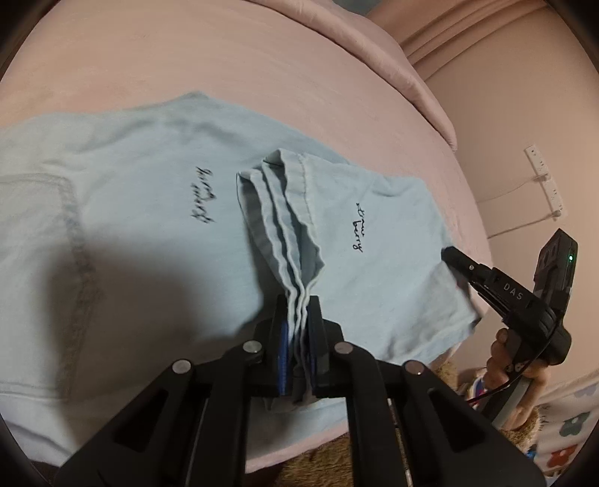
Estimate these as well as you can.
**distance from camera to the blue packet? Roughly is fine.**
I don't see a blue packet.

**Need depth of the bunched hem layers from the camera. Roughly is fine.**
Somewhere near 0.13 m.

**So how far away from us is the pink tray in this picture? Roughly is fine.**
I don't see any pink tray in this image.

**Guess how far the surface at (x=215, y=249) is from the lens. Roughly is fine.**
Around 0.11 m.

